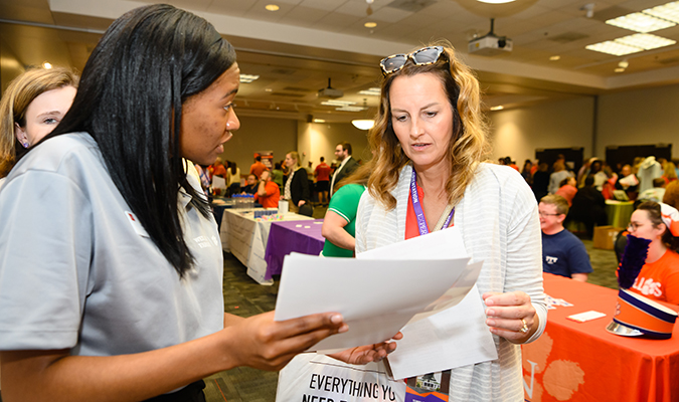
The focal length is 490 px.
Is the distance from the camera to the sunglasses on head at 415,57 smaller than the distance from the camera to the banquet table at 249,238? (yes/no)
yes

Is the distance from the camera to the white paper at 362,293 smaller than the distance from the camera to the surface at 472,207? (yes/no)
yes

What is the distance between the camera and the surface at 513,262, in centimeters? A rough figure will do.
104 cm

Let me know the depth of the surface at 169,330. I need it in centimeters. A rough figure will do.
75 cm

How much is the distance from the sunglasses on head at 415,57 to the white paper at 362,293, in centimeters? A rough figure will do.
65 cm

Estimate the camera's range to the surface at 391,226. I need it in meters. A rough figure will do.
1.13 m

